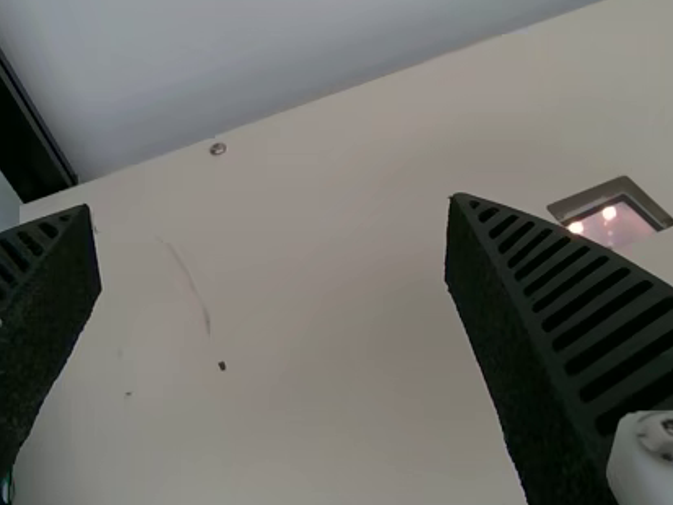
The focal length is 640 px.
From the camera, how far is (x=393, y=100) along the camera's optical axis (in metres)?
0.514

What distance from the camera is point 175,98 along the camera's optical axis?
0.532 meters

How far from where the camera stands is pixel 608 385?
3.37 inches

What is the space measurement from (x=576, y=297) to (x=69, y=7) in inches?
18.42

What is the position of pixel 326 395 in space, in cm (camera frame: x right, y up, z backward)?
(-0.6, -7.9, -36.1)

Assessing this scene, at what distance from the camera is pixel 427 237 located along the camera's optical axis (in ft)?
1.383

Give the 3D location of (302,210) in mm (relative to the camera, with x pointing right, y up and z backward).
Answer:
(-25, 30, -452)

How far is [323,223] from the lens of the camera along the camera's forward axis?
44.1 cm

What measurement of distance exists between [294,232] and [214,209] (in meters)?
0.068

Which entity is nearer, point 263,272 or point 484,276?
point 484,276

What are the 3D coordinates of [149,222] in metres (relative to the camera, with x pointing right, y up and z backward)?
(-0.139, 0.023, -0.468)

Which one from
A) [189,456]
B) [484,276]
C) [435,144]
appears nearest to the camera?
[484,276]

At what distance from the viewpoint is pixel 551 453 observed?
0.283ft

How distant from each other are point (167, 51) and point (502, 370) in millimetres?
466

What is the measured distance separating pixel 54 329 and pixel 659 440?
9.5cm

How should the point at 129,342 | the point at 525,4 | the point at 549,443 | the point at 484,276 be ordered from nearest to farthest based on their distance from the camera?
1. the point at 549,443
2. the point at 484,276
3. the point at 129,342
4. the point at 525,4

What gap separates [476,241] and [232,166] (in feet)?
1.305

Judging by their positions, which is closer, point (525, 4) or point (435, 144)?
point (435, 144)

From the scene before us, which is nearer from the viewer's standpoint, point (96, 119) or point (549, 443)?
point (549, 443)

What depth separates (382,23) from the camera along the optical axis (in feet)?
1.793

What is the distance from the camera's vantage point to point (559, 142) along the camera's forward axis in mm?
456

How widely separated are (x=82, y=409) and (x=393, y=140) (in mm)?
285

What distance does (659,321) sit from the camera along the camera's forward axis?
91 millimetres
